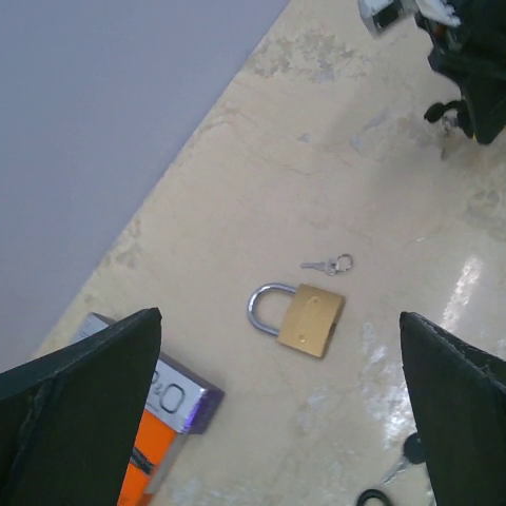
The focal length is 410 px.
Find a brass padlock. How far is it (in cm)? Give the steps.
Location: (314, 310)
Edge pixels: (281, 343), (303, 284)
Apparent size = √((303 − 281)² + (343 − 284)²) = 63 px
Real size ≈ 6.4 cm
Depth = focal length × real size / apparent size = 410 × 6.4 / 63 = 41.7 cm
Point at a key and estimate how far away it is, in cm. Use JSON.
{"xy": [413, 452], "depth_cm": 34.5}
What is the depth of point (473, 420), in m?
0.089
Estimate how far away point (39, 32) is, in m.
0.410
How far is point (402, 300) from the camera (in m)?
0.411
